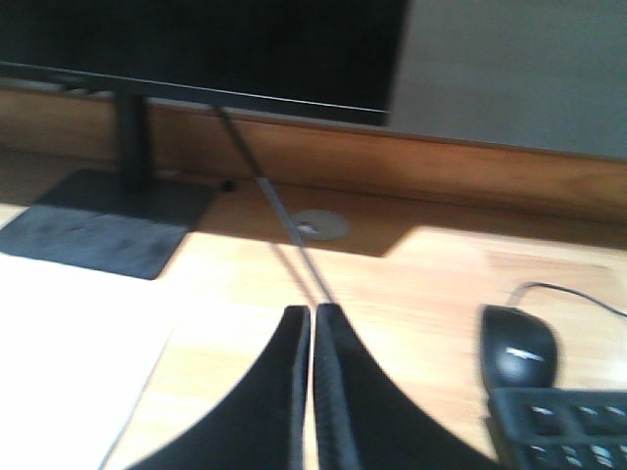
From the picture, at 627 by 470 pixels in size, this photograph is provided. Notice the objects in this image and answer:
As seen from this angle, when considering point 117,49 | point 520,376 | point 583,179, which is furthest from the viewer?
point 583,179

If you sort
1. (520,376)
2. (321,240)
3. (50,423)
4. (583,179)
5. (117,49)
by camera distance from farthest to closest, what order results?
(583,179) → (321,240) → (117,49) → (520,376) → (50,423)

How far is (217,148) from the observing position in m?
0.630

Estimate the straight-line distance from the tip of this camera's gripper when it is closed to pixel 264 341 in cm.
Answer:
27.7

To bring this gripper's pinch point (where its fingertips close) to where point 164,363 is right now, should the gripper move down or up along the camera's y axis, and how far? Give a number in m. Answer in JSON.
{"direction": "down", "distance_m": 0.072}

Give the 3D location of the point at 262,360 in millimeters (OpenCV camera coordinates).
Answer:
(-9, 26, 89)

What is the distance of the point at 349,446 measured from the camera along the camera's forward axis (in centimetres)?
6.4

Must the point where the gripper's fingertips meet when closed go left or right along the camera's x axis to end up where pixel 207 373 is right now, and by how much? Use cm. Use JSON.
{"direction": "left", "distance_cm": 7.6}

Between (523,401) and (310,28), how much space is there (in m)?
0.314

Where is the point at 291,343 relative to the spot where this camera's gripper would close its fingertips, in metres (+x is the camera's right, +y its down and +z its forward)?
(-0.004, -0.006, -0.025)

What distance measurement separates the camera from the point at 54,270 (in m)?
0.433

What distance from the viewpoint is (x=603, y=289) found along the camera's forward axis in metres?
0.509

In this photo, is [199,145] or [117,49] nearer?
[117,49]

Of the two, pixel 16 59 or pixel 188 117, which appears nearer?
pixel 16 59

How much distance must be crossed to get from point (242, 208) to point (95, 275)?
192 mm

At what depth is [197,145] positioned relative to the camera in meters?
0.633

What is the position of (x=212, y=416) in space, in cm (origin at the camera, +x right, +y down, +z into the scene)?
(-1.5, 2.9, 7.1)

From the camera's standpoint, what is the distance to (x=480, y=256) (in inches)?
21.43

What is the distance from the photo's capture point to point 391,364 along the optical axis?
386 mm

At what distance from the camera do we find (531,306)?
479 millimetres

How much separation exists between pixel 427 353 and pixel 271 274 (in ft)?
0.524

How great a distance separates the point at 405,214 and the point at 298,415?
550mm

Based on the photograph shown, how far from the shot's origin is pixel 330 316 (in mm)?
109

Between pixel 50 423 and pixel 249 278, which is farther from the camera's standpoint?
pixel 249 278

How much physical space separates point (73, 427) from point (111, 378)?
0.039 meters

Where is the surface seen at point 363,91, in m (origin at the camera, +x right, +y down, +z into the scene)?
(0.042, -0.108, 0.406)

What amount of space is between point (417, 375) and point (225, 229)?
25.9 centimetres
